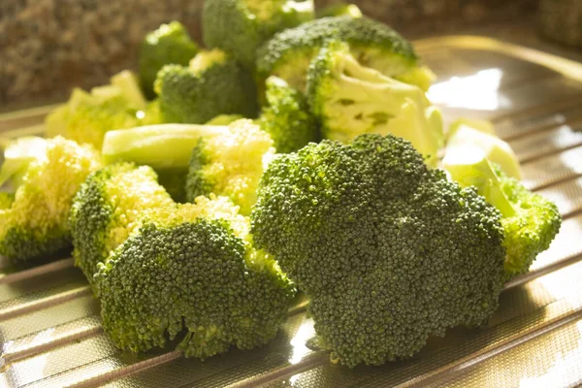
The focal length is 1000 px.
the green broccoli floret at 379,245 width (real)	6.2 cm
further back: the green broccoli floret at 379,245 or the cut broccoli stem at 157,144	The cut broccoli stem
